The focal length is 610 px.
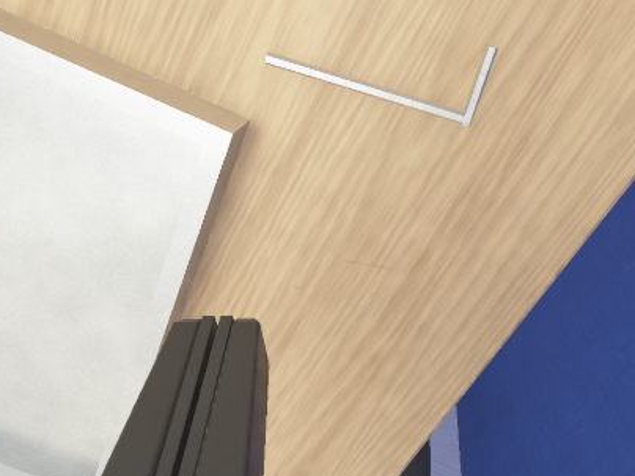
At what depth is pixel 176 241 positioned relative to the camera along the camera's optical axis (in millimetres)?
188

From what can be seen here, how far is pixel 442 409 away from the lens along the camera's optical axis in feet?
0.72

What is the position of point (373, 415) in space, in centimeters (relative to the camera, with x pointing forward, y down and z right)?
(22.5, 6.6, 2.1)

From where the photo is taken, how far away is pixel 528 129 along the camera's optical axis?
0.18 m

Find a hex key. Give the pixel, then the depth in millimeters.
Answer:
(392, 95), 176 millimeters

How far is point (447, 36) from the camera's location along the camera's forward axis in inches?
6.69

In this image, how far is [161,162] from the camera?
0.20 metres

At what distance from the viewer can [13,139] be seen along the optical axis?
0.20 meters

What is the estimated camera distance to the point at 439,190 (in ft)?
0.62

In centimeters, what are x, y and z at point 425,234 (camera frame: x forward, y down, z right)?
(19.4, -0.1, 3.5)

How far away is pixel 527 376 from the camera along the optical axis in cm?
82.0
